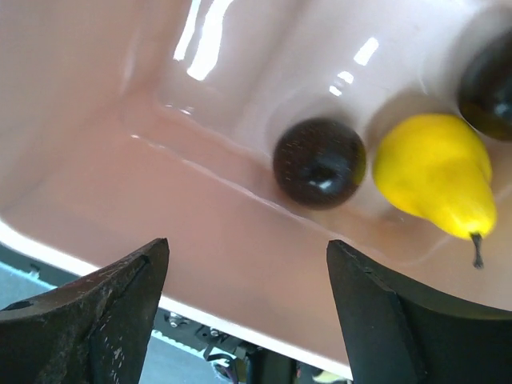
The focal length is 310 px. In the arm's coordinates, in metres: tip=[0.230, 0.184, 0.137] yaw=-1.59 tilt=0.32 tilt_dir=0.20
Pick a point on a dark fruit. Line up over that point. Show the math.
Dark fruit: pixel (318, 155)
Going straight down, the gripper lands at: (261, 137)
Offset right in the image ≈ 0.040 m
Offset up in the image ≈ 0.011 m (measured parallel to the ground, though from here the point appears below the landing spot)
Image right, in the arm's axes = (cos(yaw), sin(yaw)) = (cos(-1.59), sin(-1.59)) = (-0.019, -1.000)
Image up, in the arm's axes = (-sin(yaw), cos(yaw)) = (1.000, -0.019)
Move = offset right × image right + offset up × image up = 0.040 × (-0.019, -1.000) + 0.011 × (1.000, -0.019) = (0.010, -0.040) m
Goal = tip + move = (0.230, 0.184) + (0.010, -0.040) = (0.240, 0.144) m
Length of the move = √(0.010² + (-0.040)²) = 0.041 m
Lined up already (within 0.02 m)? 0.041 ≥ 0.02, so no
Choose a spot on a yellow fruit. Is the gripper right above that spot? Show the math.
Yellow fruit: pixel (433, 172)
Going straight down, the gripper lands at: (261, 137)
Offset right in the image ≈ 0.112 m
Offset up in the image ≈ 0.005 m (measured parallel to the ground, though from here the point appears below the landing spot)
Image right, in the arm's axes = (cos(yaw), sin(yaw)) = (cos(-1.59), sin(-1.59)) = (-0.019, -1.000)
Image up, in the arm's axes = (-sin(yaw), cos(yaw)) = (1.000, -0.019)
Move = offset right × image right + offset up × image up = 0.112 × (-0.019, -1.000) + 0.005 × (1.000, -0.019) = (0.003, -0.112) m
Goal = tip + move = (0.230, 0.184) + (0.003, -0.112) = (0.233, 0.072) m
Length of the move = √(0.003² + (-0.112)²) = 0.112 m
Lined up (within 0.02 m)? 0.112 ≥ 0.02, so no
